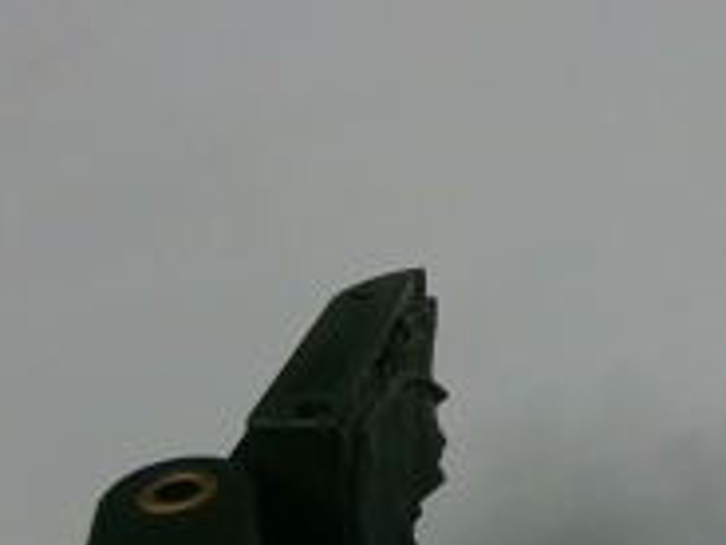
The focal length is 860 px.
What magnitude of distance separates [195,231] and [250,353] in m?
0.046

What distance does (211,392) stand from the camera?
199 mm

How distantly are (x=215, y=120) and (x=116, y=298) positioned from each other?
0.066 metres

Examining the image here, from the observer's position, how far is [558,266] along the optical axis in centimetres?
19.8

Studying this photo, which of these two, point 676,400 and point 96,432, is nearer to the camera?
point 676,400

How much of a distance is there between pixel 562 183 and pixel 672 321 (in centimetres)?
5.2

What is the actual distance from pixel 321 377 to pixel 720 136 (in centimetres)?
16.9

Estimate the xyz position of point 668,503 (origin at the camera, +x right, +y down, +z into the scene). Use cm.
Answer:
(5.8, 4.4, 15.3)

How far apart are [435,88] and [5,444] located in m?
0.142

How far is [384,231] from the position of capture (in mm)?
220

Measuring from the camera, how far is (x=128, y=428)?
0.198m

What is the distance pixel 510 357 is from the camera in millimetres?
185

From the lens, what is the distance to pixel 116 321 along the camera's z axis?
220mm

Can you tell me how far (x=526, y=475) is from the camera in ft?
0.541

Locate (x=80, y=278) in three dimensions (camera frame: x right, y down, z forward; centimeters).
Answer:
(-6.8, 0.2, 23.3)

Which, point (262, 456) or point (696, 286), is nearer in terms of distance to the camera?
point (262, 456)

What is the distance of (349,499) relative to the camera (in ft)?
0.249

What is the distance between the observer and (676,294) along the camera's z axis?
185 millimetres

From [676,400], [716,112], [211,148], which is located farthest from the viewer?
[211,148]

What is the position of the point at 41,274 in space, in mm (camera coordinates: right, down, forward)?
(-78, 1, 237)

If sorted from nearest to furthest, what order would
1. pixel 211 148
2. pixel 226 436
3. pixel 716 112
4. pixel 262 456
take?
pixel 262 456
pixel 226 436
pixel 716 112
pixel 211 148

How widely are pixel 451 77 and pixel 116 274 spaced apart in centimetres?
10.6

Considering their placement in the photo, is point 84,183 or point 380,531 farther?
point 84,183
